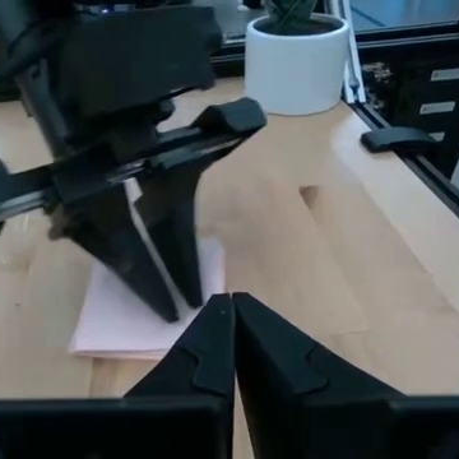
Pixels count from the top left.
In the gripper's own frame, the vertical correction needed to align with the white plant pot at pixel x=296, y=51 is 3 inches up.
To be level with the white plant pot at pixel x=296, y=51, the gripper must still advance 12 inches.
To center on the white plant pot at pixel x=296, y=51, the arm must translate right.
